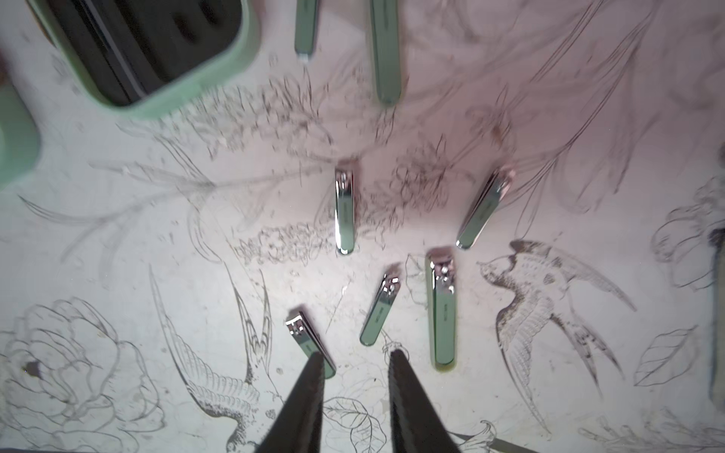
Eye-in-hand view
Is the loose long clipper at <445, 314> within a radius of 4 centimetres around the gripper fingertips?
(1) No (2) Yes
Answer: 1
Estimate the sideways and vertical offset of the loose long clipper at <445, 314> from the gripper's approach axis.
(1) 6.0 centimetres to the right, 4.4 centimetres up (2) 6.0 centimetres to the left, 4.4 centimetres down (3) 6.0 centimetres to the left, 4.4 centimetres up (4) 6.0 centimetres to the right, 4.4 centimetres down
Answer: 4
